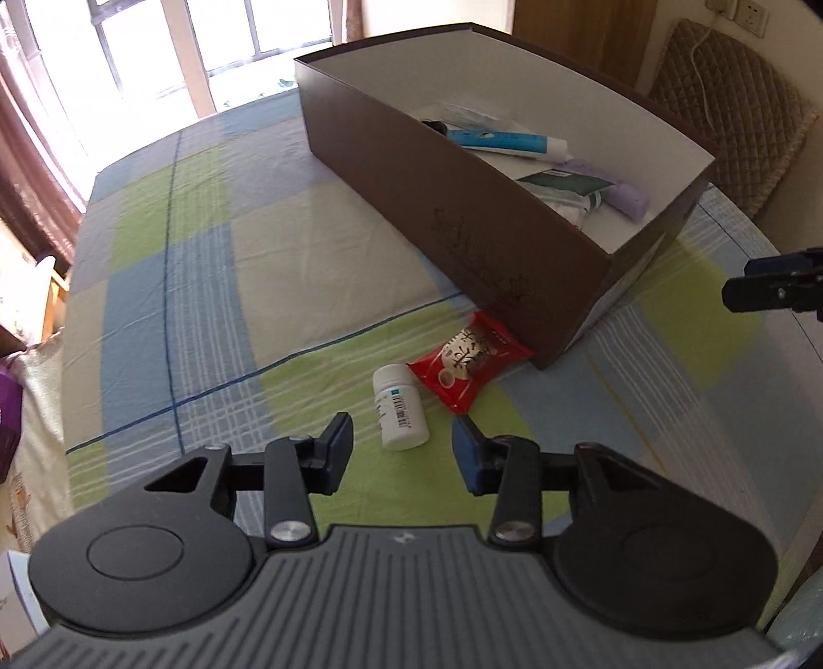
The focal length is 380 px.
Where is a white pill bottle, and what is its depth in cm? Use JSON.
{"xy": [401, 417], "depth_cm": 21.3}
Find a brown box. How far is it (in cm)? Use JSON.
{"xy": [547, 277], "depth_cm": 19.6}
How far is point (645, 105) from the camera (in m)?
0.268
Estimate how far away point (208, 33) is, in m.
1.495
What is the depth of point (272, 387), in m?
0.251
